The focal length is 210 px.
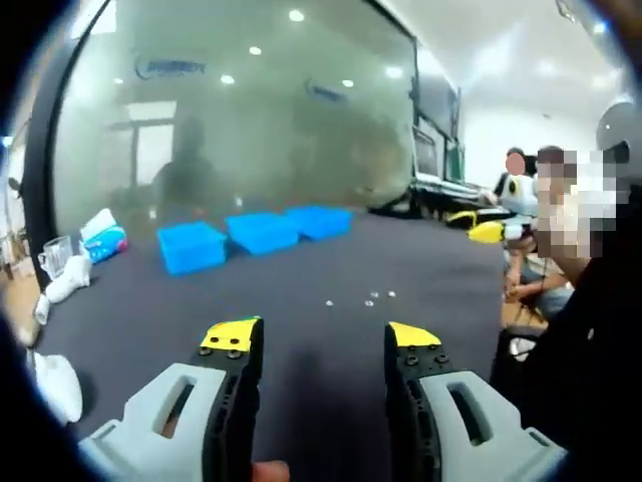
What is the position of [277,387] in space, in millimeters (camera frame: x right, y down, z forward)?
(-40, 123, 136)

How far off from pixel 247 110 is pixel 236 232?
1.359 feet

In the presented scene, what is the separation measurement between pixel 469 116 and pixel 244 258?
276.3 cm

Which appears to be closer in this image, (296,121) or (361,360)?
(361,360)

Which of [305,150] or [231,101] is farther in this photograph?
[305,150]

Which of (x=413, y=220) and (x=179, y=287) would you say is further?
(x=413, y=220)

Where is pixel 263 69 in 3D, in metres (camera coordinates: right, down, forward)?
(-0.223, -0.571, 0.554)

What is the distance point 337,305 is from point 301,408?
14.8 centimetres

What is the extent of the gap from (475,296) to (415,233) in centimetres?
35.0

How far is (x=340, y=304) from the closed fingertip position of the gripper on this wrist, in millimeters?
141

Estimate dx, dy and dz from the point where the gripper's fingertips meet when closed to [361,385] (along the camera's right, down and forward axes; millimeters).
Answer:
(31, 72, 16)

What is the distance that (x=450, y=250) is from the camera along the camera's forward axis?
44.8 cm

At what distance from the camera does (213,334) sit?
0.257 ft

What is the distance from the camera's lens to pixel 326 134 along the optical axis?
32.50 inches

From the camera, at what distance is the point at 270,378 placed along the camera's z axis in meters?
0.145

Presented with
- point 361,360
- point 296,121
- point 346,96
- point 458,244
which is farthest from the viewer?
point 346,96

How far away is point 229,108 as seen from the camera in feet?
1.734

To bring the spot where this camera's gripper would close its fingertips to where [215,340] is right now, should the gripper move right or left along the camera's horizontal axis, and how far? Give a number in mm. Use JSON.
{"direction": "left", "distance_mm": 47}

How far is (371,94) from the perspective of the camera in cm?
96.1

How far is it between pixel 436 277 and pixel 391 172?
3.428 feet

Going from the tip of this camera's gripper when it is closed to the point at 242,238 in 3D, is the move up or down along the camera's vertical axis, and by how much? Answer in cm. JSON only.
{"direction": "up", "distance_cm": 4.1}

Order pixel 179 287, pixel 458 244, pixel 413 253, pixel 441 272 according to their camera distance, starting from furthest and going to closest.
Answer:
1. pixel 458 244
2. pixel 413 253
3. pixel 441 272
4. pixel 179 287

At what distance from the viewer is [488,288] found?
0.884 feet

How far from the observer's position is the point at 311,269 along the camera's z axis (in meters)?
0.357

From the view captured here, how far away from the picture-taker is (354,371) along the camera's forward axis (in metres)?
0.157

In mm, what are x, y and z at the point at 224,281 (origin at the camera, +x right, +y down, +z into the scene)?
(-161, 74, 300)

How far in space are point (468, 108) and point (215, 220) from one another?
109.96 inches
